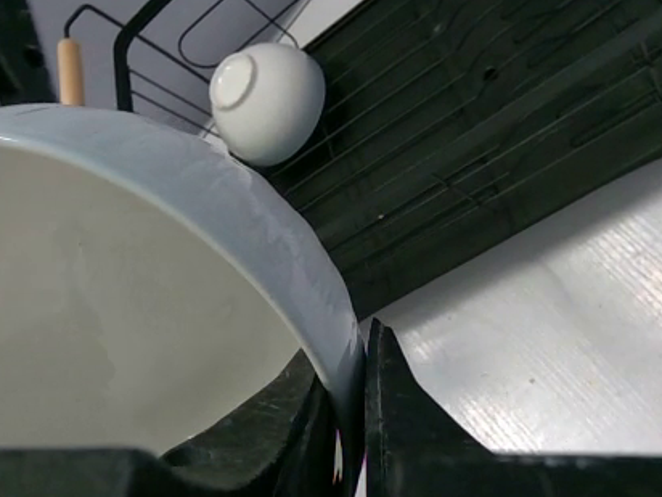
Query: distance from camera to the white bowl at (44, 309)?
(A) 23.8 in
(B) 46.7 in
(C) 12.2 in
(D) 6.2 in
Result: D
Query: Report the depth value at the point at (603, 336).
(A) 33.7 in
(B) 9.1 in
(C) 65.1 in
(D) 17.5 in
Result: D
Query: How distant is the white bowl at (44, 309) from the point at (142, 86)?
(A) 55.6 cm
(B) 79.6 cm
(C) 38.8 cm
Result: A
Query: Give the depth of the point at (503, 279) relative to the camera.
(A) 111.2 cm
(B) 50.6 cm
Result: B
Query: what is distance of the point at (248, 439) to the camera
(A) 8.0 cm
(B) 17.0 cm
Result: A
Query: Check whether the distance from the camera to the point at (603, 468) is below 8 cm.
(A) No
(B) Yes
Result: B
